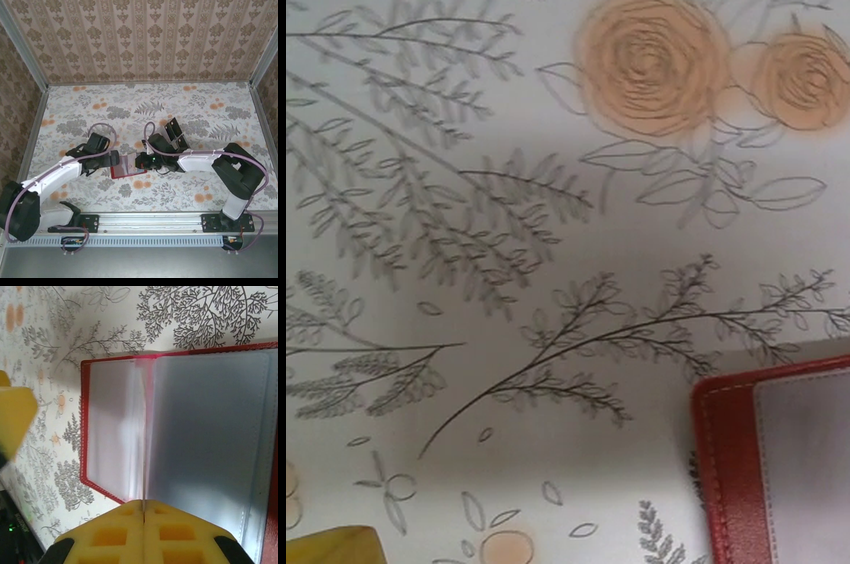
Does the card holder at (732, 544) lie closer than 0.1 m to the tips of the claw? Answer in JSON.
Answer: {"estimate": true}
